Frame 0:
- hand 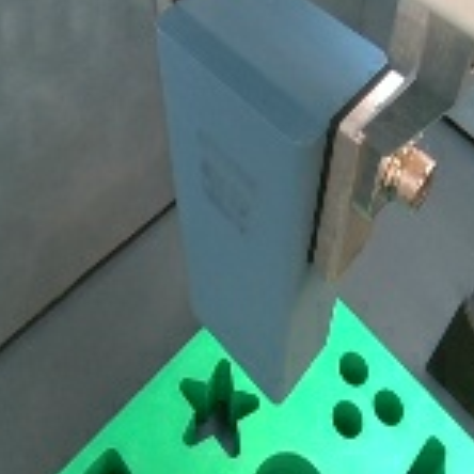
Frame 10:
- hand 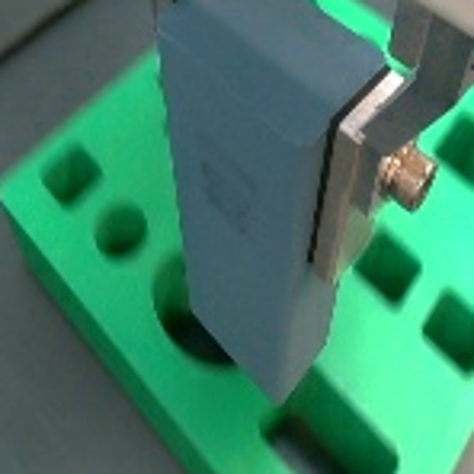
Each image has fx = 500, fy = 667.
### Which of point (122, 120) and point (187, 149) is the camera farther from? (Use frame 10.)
point (122, 120)

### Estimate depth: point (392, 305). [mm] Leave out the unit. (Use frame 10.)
278

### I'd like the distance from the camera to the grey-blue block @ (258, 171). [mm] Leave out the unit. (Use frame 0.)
126

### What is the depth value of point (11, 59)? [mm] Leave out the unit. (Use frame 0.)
360

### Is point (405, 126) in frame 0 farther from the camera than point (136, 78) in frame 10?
no

